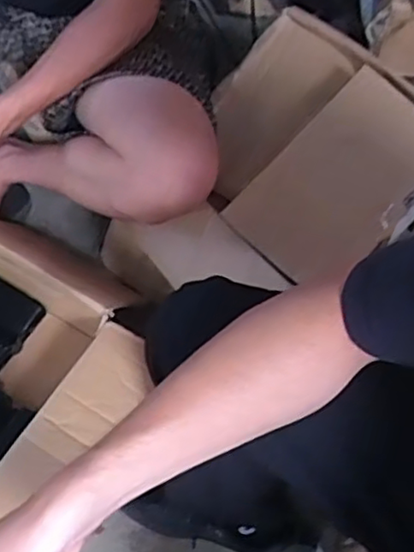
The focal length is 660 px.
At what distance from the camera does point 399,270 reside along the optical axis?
401 millimetres

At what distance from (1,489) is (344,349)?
1.588ft

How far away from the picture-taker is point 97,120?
2.888 feet

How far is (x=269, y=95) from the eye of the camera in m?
0.96

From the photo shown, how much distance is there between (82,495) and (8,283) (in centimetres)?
67.4

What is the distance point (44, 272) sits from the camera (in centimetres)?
88.6

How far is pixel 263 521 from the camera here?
742 mm

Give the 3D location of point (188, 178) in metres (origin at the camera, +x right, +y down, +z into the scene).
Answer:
(-0.020, -0.107, 0.760)

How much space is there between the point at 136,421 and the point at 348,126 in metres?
0.57

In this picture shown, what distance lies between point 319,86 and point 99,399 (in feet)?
1.71

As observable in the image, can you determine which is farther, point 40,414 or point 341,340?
point 40,414

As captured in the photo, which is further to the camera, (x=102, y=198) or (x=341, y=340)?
(x=102, y=198)

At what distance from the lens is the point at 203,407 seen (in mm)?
404

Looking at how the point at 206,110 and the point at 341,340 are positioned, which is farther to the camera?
the point at 206,110

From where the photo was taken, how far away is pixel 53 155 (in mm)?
918

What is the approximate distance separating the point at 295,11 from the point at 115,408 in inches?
23.52

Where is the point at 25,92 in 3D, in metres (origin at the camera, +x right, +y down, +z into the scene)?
(-0.237, -0.237, 0.901)

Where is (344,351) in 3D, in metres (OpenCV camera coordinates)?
(0.089, 0.049, 0.426)

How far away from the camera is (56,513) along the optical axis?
371 millimetres

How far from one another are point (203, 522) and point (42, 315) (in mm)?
386

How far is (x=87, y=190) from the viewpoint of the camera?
85.6 centimetres
